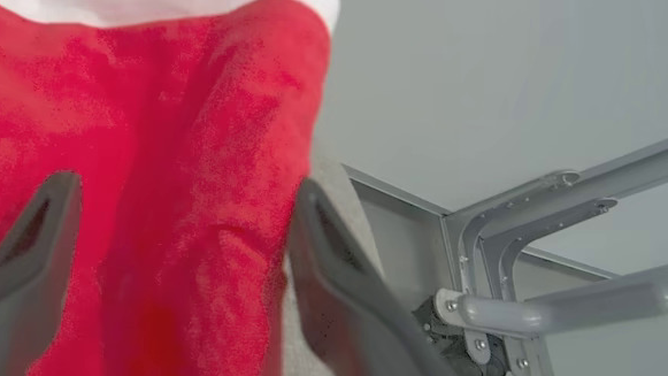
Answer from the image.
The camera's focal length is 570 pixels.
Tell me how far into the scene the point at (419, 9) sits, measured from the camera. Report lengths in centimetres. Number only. 51.0
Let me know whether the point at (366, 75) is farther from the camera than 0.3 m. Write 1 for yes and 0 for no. 1
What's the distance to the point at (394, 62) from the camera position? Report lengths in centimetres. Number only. 56.4
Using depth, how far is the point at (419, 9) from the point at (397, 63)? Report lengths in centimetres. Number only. 6.6
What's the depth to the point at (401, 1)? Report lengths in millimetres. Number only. 502
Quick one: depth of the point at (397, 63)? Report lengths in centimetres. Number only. 56.4
